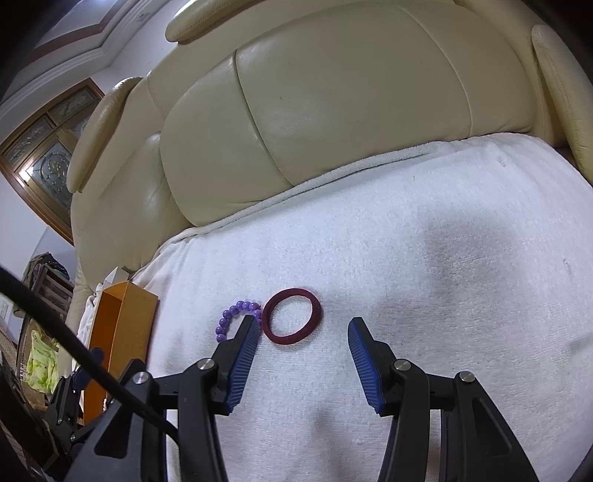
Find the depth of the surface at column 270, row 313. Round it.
20 centimeters
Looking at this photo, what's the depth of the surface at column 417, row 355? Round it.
13 centimeters
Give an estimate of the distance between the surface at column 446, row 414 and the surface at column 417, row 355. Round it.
7 centimeters
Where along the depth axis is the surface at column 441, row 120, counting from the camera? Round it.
20 centimeters
